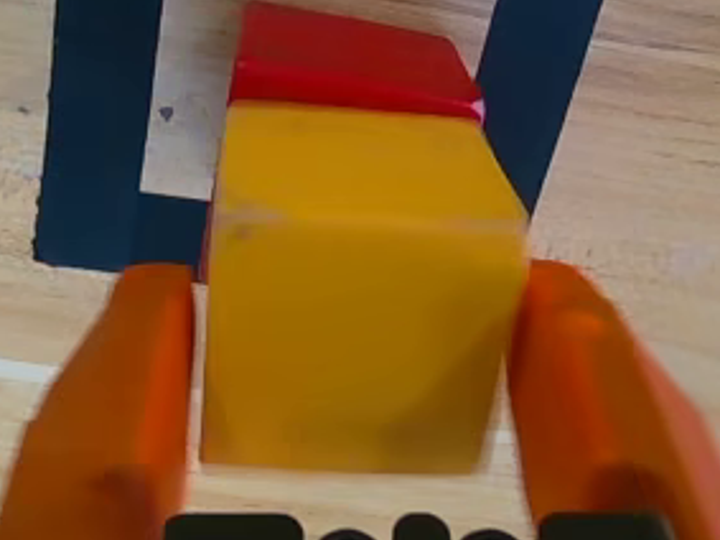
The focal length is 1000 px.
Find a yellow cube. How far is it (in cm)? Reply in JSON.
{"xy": [367, 263], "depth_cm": 12.0}
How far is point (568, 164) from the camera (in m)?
0.205
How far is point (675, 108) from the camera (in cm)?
19.9
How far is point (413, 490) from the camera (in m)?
0.240
